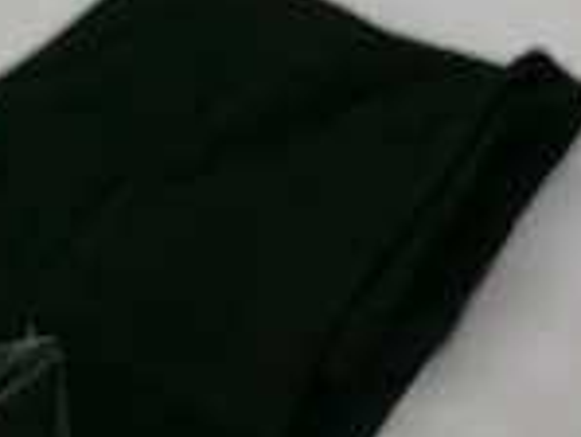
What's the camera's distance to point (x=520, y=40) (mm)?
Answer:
Estimated at 268 millimetres.
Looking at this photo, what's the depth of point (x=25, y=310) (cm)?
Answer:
Somewhere near 24 centimetres.
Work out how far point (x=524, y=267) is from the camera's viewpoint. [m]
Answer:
Its depth is about 0.21 metres.
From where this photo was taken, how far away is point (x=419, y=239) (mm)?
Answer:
About 197 millimetres from the camera.
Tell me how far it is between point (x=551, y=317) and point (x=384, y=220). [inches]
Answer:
Around 2 inches, point to point.
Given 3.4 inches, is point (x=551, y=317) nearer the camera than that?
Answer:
Nope
